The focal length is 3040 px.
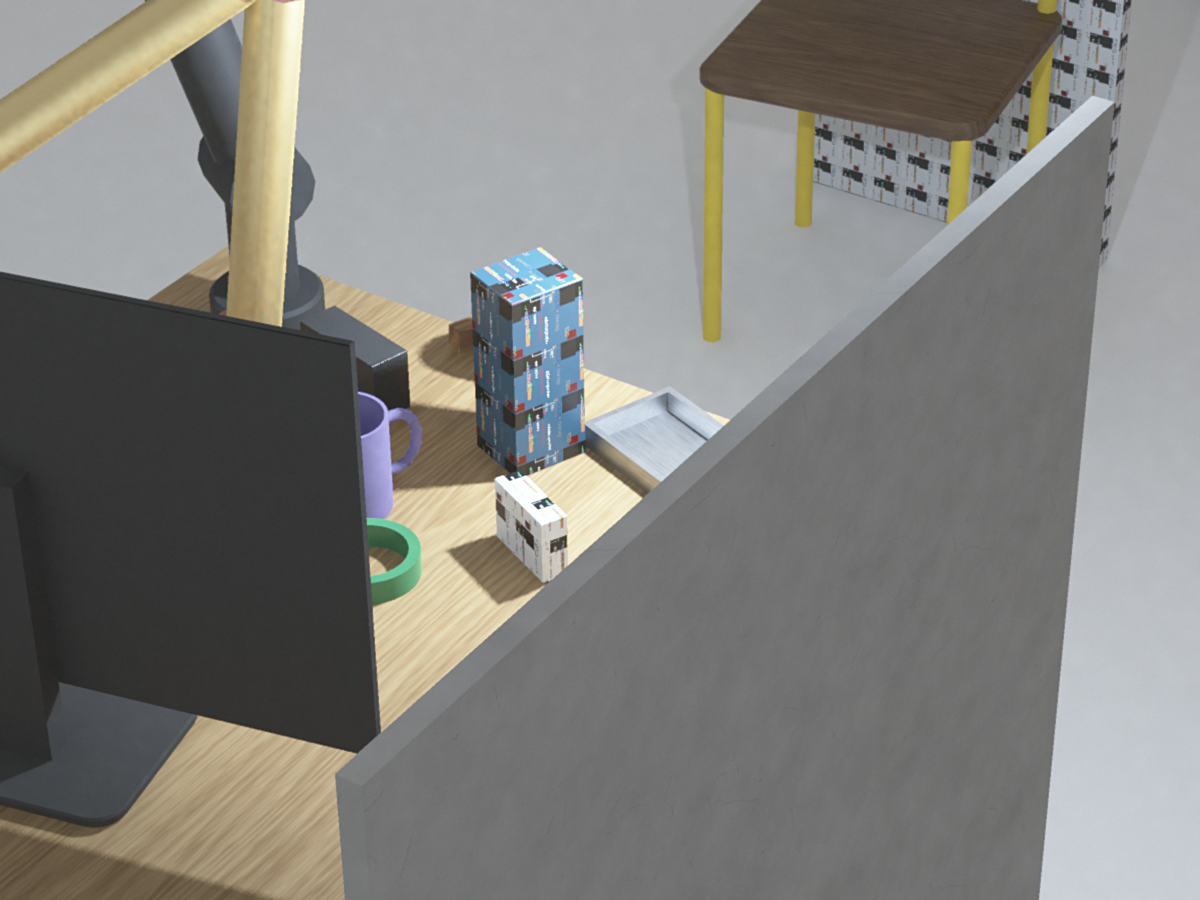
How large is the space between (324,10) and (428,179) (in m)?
0.677

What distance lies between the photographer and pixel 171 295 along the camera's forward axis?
10.119 feet

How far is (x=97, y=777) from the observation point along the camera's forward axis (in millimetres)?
2453

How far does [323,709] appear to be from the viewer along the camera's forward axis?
236.5 centimetres

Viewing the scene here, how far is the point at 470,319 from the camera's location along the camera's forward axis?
2.992 m

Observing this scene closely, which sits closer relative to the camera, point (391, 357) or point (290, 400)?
point (290, 400)

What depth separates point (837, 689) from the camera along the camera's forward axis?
2.372 metres

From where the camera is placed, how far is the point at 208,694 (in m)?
2.402

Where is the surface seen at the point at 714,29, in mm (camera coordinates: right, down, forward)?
(209, -766, 5544)

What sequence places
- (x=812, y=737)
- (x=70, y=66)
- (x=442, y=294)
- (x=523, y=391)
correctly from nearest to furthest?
(x=812, y=737) < (x=70, y=66) < (x=523, y=391) < (x=442, y=294)

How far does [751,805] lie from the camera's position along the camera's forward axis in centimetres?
229.9

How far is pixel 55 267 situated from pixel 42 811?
8.384 feet

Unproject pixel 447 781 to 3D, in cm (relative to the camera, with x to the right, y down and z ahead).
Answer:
(-9.4, 20.5, 188.0)

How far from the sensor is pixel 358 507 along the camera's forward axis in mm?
2237

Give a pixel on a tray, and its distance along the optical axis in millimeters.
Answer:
(650, 436), 2859 millimeters

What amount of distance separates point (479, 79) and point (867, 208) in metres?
0.805

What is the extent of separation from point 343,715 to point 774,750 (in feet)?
1.105

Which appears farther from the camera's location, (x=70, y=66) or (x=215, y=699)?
(x=70, y=66)
